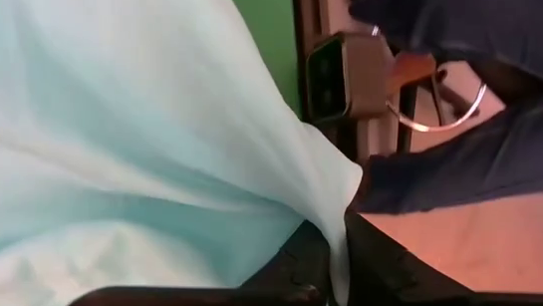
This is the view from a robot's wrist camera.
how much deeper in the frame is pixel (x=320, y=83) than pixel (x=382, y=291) 5.2 inches
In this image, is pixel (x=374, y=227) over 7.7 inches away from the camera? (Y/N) N
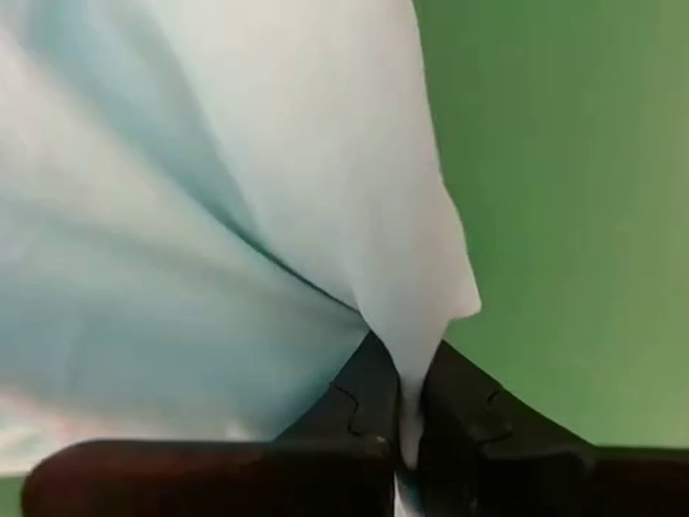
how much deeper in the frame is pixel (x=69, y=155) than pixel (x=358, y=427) 3.1 inches
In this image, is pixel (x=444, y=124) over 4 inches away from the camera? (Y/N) Y
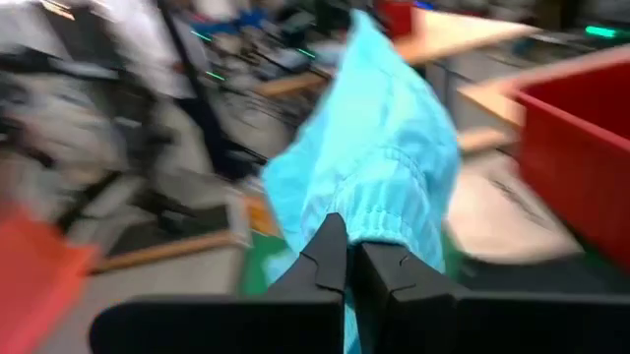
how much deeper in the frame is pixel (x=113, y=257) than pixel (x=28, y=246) 15.8 inches
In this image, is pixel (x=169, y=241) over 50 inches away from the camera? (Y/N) Y
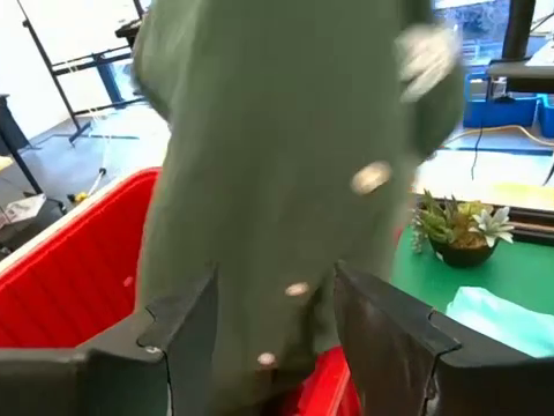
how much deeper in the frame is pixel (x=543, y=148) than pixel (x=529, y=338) 61.0 inches
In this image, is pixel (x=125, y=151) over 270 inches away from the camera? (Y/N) N
